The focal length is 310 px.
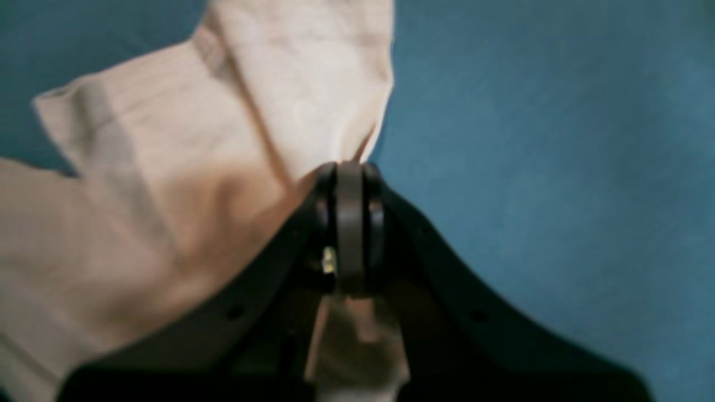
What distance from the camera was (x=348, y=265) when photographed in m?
0.094

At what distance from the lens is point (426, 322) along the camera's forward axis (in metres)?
0.068

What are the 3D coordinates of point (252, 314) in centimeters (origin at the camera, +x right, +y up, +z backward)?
(-2.0, -2.1, -5.7)

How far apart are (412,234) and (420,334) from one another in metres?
0.024

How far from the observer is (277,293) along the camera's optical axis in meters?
0.063

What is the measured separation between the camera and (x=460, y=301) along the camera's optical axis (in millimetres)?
60

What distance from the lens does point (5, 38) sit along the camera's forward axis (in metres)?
0.142

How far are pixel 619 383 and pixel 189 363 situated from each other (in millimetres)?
62

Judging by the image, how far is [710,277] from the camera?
0.294 feet

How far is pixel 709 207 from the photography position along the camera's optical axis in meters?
0.087

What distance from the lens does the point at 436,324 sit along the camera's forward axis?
6.4 centimetres

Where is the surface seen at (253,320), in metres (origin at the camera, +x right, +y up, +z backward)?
(-0.019, -0.022, -0.056)

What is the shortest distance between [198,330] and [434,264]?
0.049m

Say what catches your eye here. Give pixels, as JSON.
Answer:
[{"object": "cloth", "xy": [167, 168]}]
